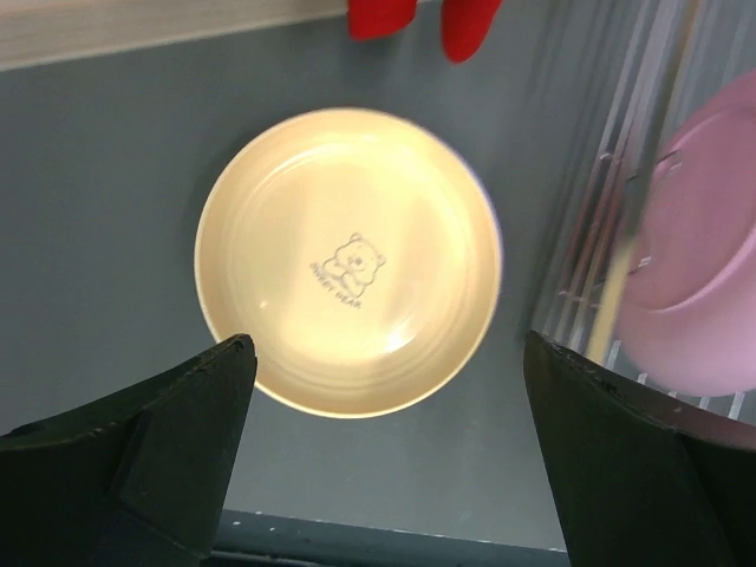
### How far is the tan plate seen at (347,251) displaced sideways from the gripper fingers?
2.7 cm left

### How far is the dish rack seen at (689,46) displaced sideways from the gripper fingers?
25.5 cm right

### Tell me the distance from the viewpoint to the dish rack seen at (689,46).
38.8 cm

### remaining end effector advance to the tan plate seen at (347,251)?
14.3 cm

